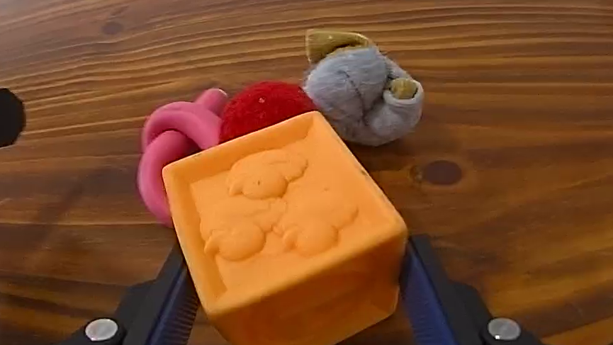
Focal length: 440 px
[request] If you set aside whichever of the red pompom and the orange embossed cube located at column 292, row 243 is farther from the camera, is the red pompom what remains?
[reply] No.
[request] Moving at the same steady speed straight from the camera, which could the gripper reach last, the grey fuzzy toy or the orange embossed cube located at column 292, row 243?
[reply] The grey fuzzy toy.
